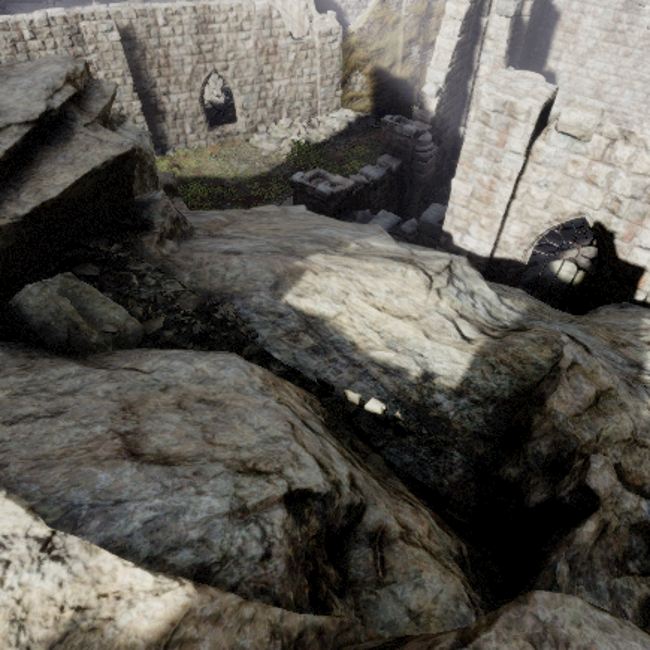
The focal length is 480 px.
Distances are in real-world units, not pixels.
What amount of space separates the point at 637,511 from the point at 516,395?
5.05 ft

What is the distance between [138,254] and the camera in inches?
238

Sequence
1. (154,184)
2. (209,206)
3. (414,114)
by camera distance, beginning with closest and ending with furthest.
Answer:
(154,184)
(414,114)
(209,206)

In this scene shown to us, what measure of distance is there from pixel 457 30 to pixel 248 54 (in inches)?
426

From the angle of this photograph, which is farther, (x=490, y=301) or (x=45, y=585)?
(x=490, y=301)

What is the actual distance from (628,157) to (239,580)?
924cm

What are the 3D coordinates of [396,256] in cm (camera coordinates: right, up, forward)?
(101, 97, 648)

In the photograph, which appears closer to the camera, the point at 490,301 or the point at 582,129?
the point at 490,301

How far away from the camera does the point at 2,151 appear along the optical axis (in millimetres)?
5190

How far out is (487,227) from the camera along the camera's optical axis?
10.5 metres

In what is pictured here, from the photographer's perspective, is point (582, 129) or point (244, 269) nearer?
point (244, 269)

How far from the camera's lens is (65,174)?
17.6 feet

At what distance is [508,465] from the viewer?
3.95m

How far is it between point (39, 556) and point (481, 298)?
5469mm

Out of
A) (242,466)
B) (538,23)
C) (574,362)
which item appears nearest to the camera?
(242,466)

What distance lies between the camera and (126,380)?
394cm

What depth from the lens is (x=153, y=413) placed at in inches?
140

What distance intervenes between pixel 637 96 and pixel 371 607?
28651mm

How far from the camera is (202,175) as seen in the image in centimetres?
2253

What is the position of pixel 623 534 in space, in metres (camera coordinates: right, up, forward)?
(2.10, -1.45, 3.33)

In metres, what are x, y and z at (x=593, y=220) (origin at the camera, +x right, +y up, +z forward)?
(5.53, 2.15, 9.19)

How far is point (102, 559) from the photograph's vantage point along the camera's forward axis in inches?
84.6

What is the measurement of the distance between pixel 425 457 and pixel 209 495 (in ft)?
7.29
